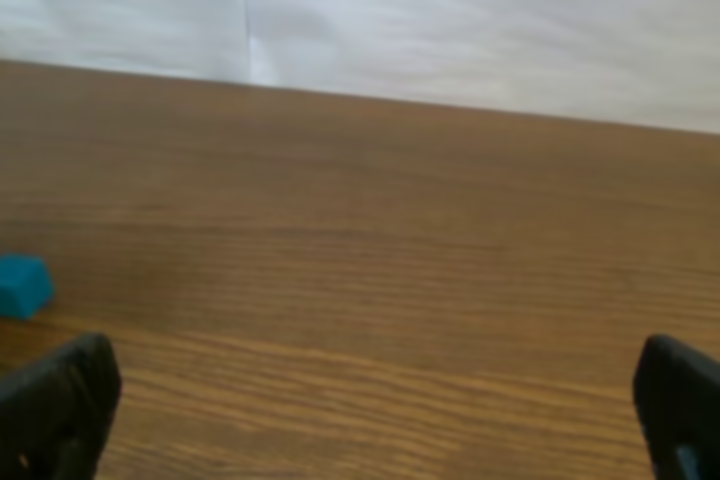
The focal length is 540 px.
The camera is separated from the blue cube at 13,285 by 31.3 centimeters.
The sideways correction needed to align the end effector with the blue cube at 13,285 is 21.6 centimeters left.
